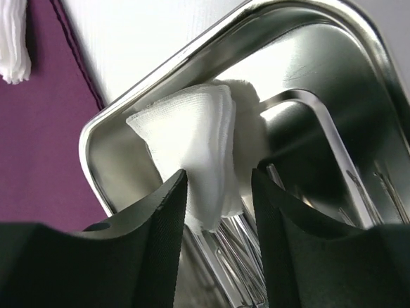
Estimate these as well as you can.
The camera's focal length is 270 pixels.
How far is the steel tray at (204, 53) laterally from where the fingertips are? Reply in plain English. Answer: The lateral shift required before the jaws line up with the steel tray at (204, 53) is 0.6 cm to the left.
how much further does the gripper need to advance to be level with the steel tray at (204, 53)
Reply in plain English. Answer: The gripper's remaining advance to be level with the steel tray at (204, 53) is 0.9 cm.
